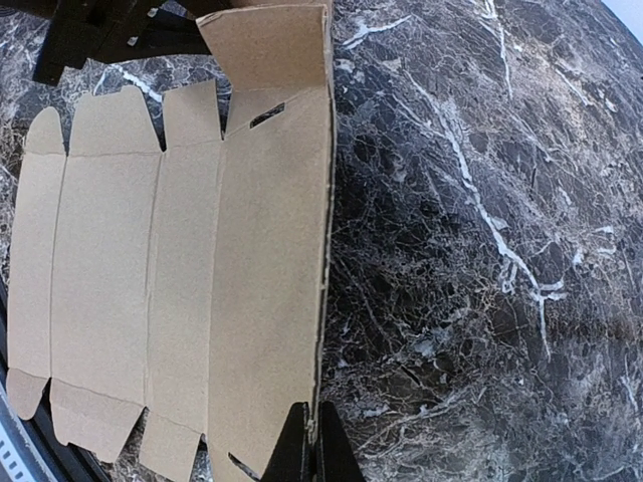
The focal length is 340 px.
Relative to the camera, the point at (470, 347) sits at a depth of 0.20 metres.
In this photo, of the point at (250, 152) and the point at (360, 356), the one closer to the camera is the point at (250, 152).
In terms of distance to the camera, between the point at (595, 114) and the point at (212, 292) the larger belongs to the point at (595, 114).
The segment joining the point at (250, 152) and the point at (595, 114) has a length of 0.30 metres.
